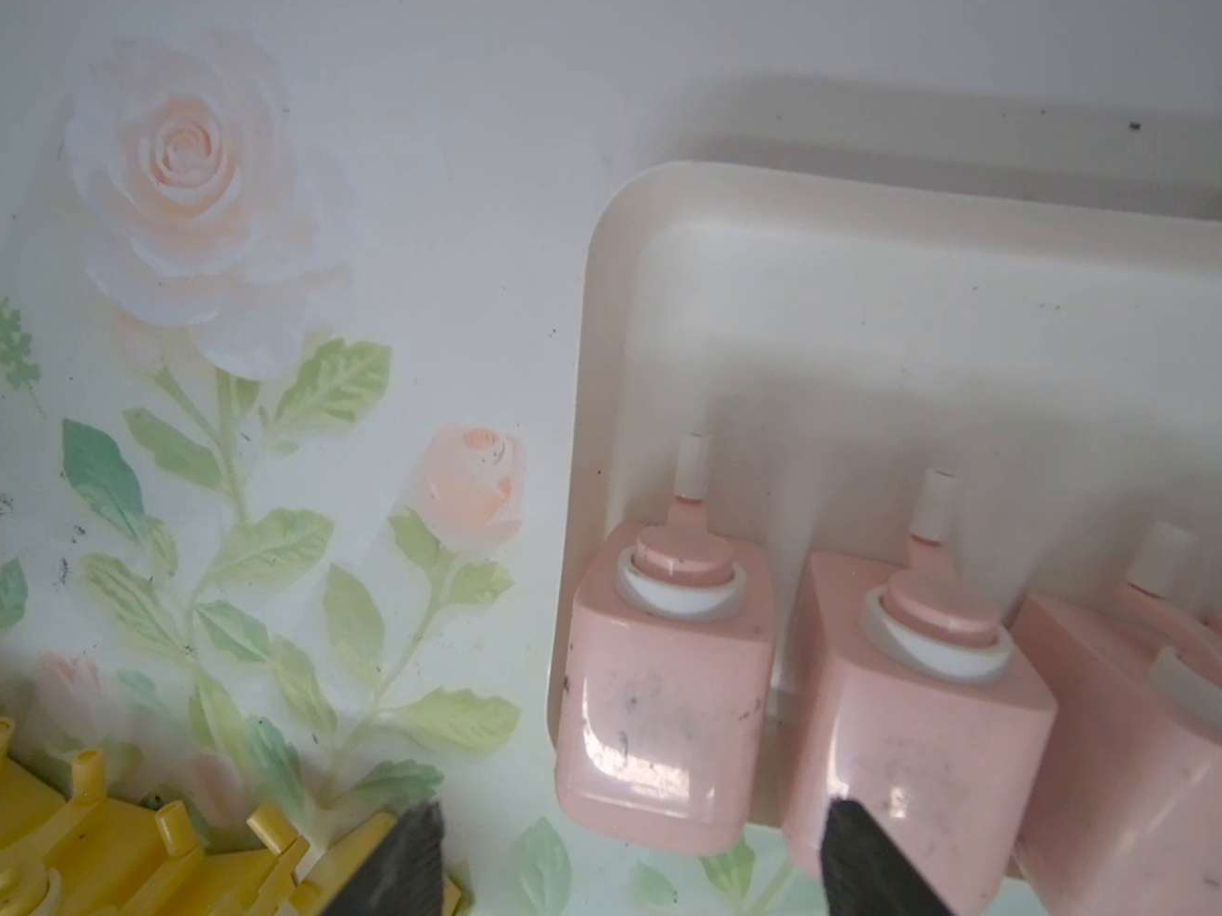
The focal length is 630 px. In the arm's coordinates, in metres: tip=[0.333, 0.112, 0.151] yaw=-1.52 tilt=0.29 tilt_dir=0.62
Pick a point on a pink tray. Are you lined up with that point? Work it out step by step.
Pink tray: at (1063, 321)
Where the gripper would land: (677, 629)
Offset right in the picture: about 0.113 m
Offset up in the picture: about 0.070 m
Picture right, in the arm's axes = (cos(yaw), sin(yaw)) = (cos(-1.52), sin(-1.52)) = (0.051, -0.999)
Picture up, in the arm's axes = (-sin(yaw), cos(yaw)) = (0.999, 0.051)
Move = offset right * picture right + offset up * picture up = 0.113 * (0.051, -0.999) + 0.070 * (0.999, 0.051) = (0.076, -0.109) m
Target = tip + move = (0.333, 0.112) + (0.076, -0.109) = (0.409, 0.003) m
Distance to move = sqrt(0.076^2 + (-0.109)^2) = 0.133 m
Lined up (within 0.02 m)? 0.133 >= 0.02, so no
